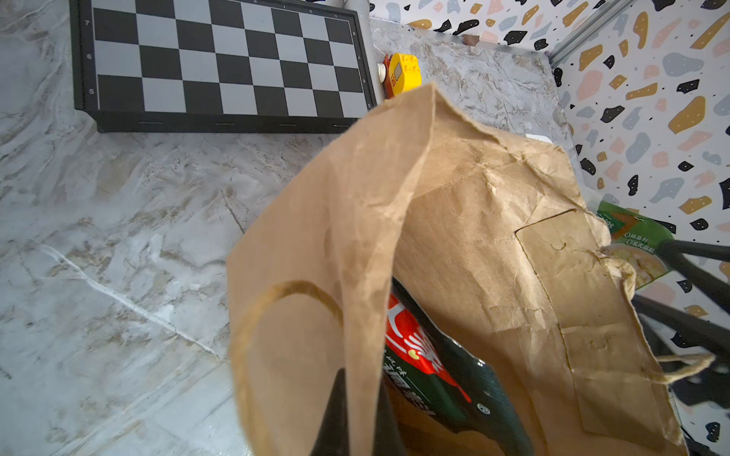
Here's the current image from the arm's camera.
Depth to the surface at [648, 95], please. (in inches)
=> approximately 21.8 inches
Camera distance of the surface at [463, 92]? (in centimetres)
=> approximately 52.4 centimetres
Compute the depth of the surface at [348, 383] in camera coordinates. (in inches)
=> approximately 2.9 inches
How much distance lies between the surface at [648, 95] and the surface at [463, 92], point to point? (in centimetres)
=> approximately 41.5 centimetres
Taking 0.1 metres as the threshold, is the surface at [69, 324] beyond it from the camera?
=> yes
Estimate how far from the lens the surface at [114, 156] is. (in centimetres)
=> approximately 29.8 centimetres
